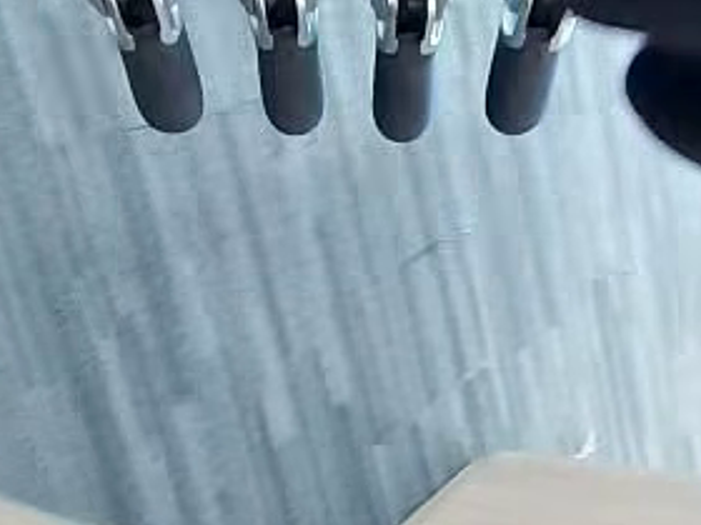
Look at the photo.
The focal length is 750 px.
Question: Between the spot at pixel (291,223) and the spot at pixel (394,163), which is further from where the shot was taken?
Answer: the spot at pixel (394,163)

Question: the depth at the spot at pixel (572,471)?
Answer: about 39 inches

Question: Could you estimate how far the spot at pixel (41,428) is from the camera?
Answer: about 27 inches

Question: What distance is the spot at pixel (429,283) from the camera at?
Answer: about 43 inches

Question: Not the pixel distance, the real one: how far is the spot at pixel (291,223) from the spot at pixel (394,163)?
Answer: about 8 inches

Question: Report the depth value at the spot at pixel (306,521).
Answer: about 36 inches

